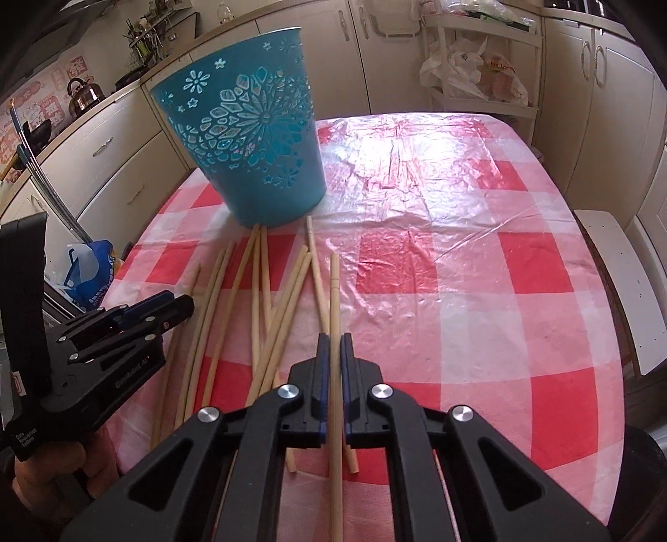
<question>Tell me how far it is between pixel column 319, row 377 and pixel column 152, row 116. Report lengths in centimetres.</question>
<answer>160.7</answer>
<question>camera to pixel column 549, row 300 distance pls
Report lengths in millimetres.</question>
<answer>127</answer>
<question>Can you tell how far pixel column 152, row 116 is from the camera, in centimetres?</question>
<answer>92.7</answer>
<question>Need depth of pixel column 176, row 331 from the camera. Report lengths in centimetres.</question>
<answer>17.7</answer>
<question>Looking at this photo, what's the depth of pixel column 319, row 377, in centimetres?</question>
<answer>8.7</answer>
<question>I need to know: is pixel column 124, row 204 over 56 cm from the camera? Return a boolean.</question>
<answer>true</answer>
